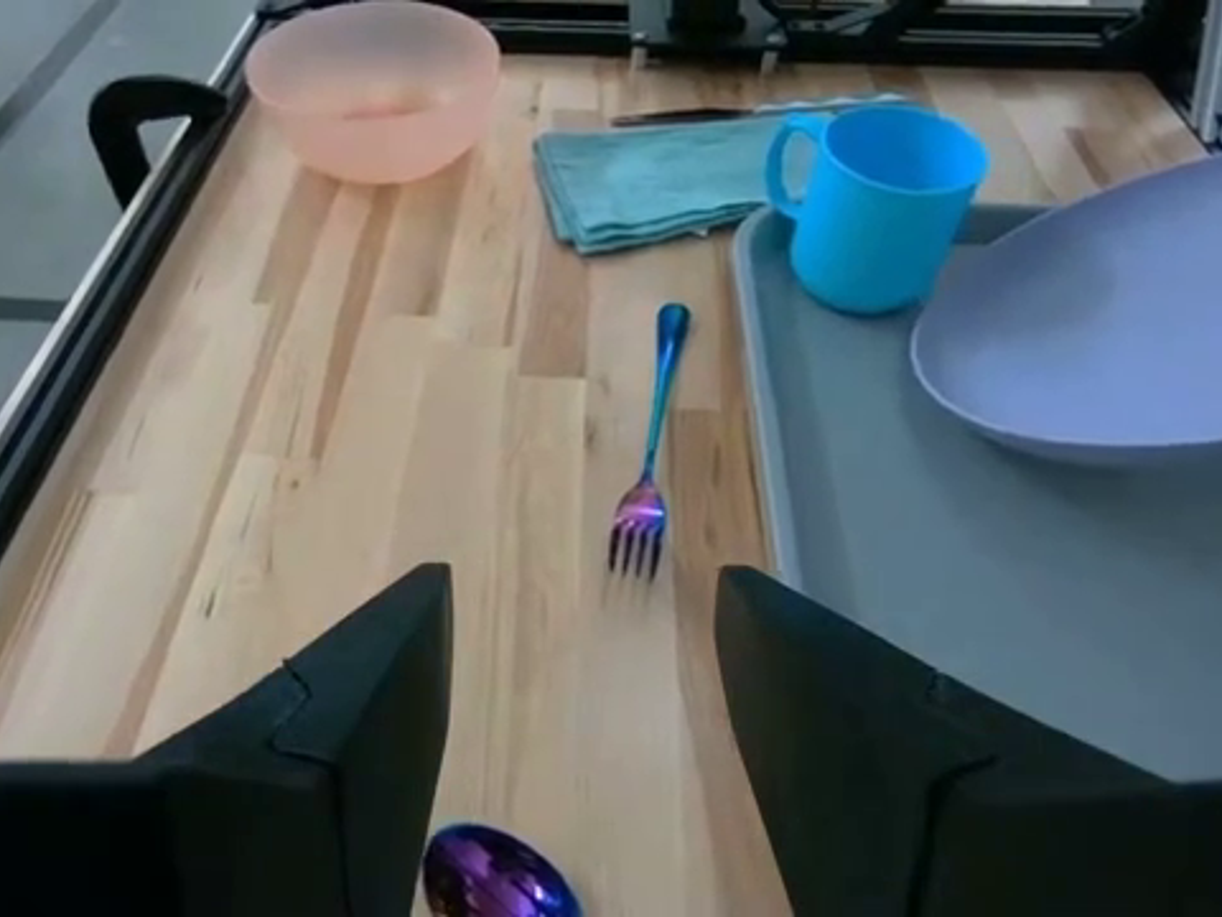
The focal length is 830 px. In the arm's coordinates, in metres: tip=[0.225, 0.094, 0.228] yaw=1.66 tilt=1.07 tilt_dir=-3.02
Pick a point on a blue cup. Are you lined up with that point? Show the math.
Blue cup: pixel (869, 258)
Where the gripper would land if it went straight down: below the image
Gap right in the image ≈ 0.169 m
Gap up in the image ≈ 0.325 m
Image right, in the arm's axes = (cos(yaw), sin(yaw)) = (cos(1.66), sin(1.66)) = (-0.089, 0.996)
Image up, in the arm's axes = (-sin(yaw), cos(yaw)) = (-0.996, -0.089)
Move = gap right × image right + gap up × image up = 0.169 × (-0.089, 0.996) + 0.325 × (-0.996, -0.089) = (-0.339, 0.139) m
Goal = tip + move = (0.225, 0.094) + (-0.339, 0.139) = (-0.114, 0.233) m
Distance to move = √((-0.339)² + 0.139²) = 0.366 m
Lined up (within 0.02 m)? 0.366 ≥ 0.02, so no
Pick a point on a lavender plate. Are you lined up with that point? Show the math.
Lavender plate: pixel (1123, 340)
Where the gripper would land if it went straight down: below the image
Gap right in the image ≈ 0.285 m
Gap up in the image ≈ 0.267 m
Image right, in the arm's axes = (cos(yaw), sin(yaw)) = (cos(1.66), sin(1.66)) = (-0.089, 0.996)
Image up, in the arm's axes = (-sin(yaw), cos(yaw)) = (-0.996, -0.089)
Move = gap right × image right + gap up × image up = 0.285 × (-0.089, 0.996) + 0.267 × (-0.996, -0.089) = (-0.291, 0.260) m
Goal = tip + move = (0.225, 0.094) + (-0.291, 0.260) = (-0.066, 0.354) m
Distance to move = √((-0.291)² + 0.260²) = 0.390 m
Lined up (within 0.02 m)? 0.390 ≥ 0.02, so no
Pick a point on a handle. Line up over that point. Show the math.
Handle: pixel (673, 317)
Where the gripper would land if it went straight down: below the image
Gap right in the image ≈ 0.064 m
Gap up in the image ≈ 0.330 m
Image right, in the arm's axes = (cos(yaw), sin(yaw)) = (cos(1.66), sin(1.66)) = (-0.089, 0.996)
Image up, in the arm's axes = (-sin(yaw), cos(yaw)) = (-0.996, -0.089)
Move = gap right × image right + gap up × image up = 0.064 × (-0.089, 0.996) + 0.330 × (-0.996, -0.089) = (-0.334, 0.034) m
Goal = tip + move = (0.225, 0.094) + (-0.334, 0.034) = (-0.109, 0.128) m
Distance to move = √((-0.334)² + 0.034²) = 0.336 m
Lined up to begin with (within 0.02 m)? 0.336 ≥ 0.02, so no
